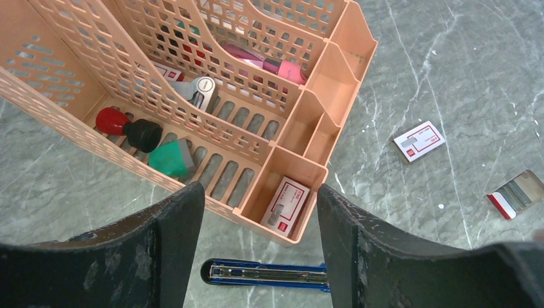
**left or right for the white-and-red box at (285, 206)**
Looks like right.

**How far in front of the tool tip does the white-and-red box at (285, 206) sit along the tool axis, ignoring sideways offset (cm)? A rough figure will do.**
9 cm or so.

